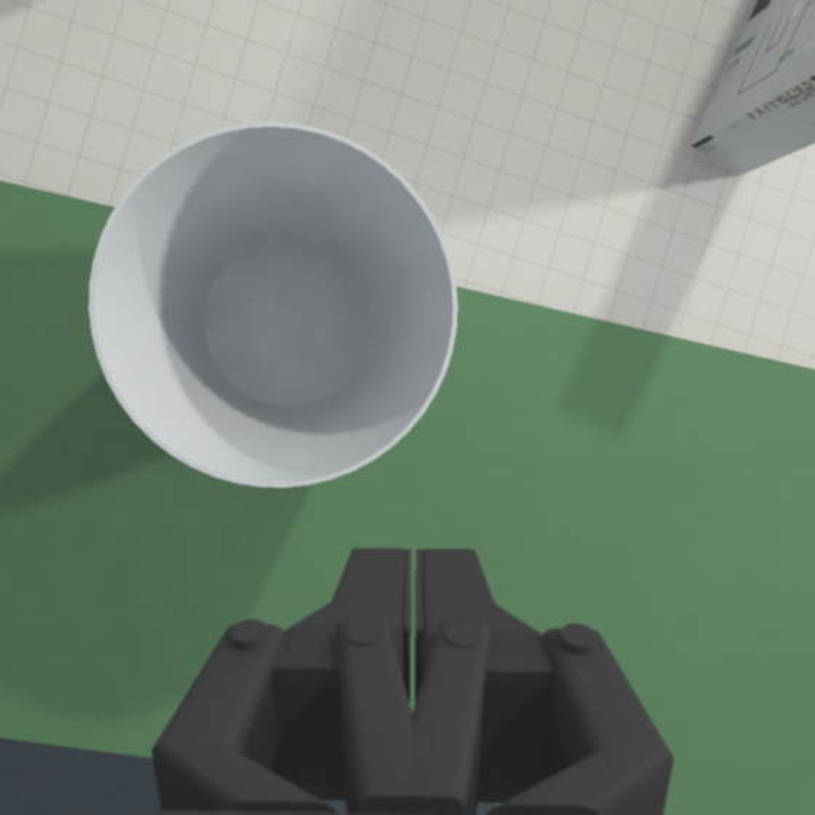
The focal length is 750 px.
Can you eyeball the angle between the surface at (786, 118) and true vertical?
0°

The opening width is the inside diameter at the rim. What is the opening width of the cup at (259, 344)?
9.4 centimeters

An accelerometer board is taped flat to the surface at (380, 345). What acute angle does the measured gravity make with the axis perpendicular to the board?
77°

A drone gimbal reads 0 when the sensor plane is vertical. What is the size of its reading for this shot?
82°

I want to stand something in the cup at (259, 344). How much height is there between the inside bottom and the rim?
8.9 centimeters

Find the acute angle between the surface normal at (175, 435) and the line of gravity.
85°

